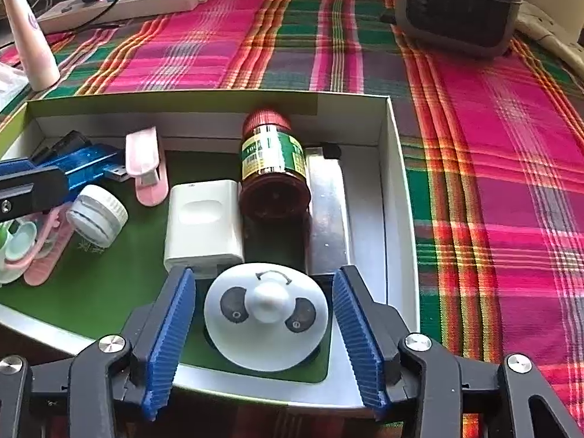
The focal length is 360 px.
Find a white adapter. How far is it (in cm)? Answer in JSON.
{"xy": [201, 225], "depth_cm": 14.6}
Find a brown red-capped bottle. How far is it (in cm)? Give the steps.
Position in the image: (272, 167)
Edges: (241, 165), (305, 165)
Size in pixels = 305 - 241 = 64 px
Actual size ≈ 2.8 cm
Depth = focal length · actual size / size in pixels = 360 · 2.8 / 64 = 15.7 cm
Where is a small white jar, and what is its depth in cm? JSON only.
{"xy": [98, 214], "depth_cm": 15.4}
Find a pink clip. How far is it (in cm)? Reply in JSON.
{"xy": [146, 170], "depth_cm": 16.5}
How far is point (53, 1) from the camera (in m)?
0.545
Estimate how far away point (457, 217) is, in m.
0.163
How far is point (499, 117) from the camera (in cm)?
21.5
